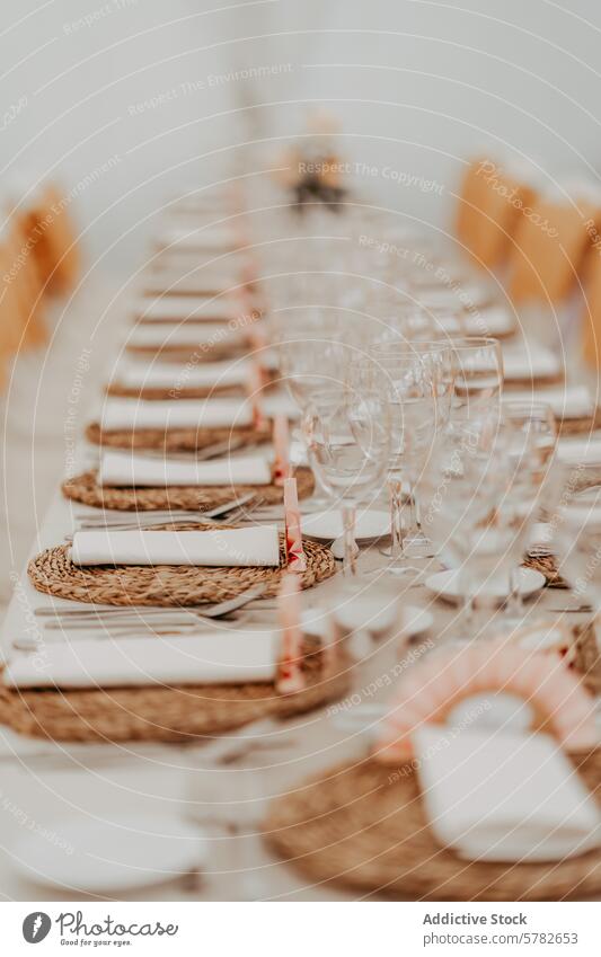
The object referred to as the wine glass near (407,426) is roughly 0.24m long.
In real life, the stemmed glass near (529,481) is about 0.22m long.
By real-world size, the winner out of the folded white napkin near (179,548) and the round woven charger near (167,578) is the round woven charger.
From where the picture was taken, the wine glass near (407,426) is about 1.81m away.
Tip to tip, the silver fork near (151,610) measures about 0.21m.
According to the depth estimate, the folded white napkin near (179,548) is 1.73m from the camera.
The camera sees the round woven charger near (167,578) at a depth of 1.67m.
